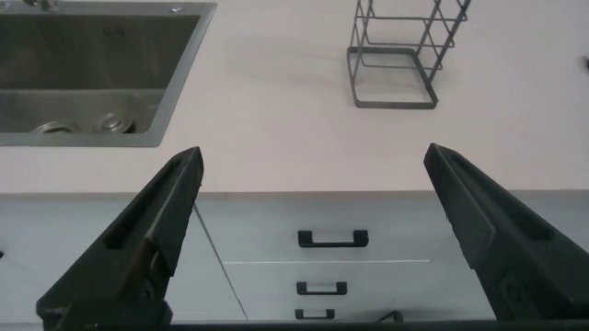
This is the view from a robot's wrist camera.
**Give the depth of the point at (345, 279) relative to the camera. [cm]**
Roughly 62.9 centimeters.

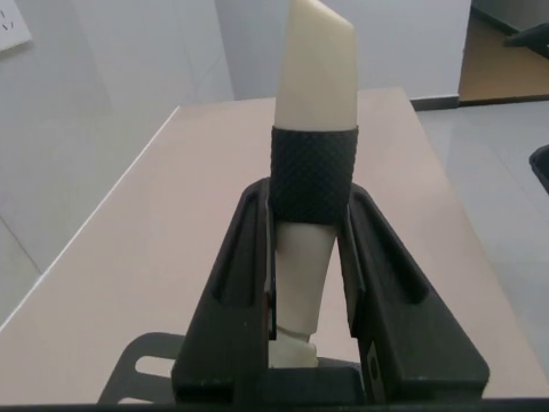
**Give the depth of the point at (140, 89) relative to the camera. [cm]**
Roughly 85.8 centimeters.

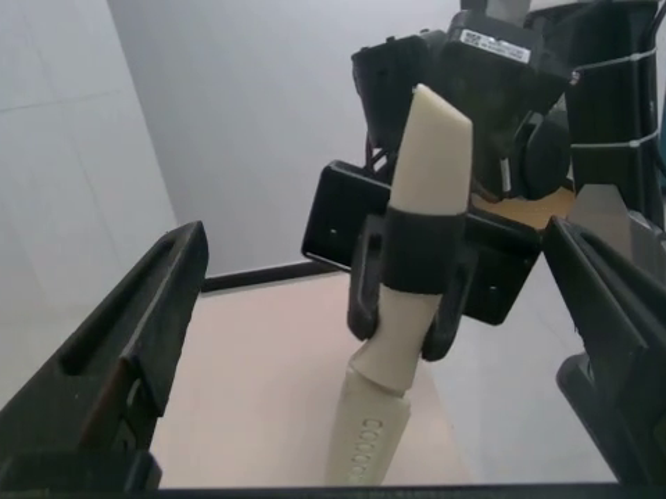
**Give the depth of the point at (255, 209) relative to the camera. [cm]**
Roughly 220.0 centimeters.

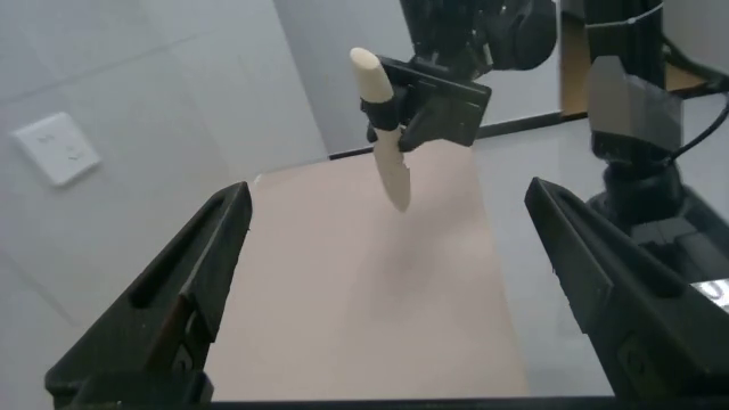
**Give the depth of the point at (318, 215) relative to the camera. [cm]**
Roughly 86.8 centimeters.

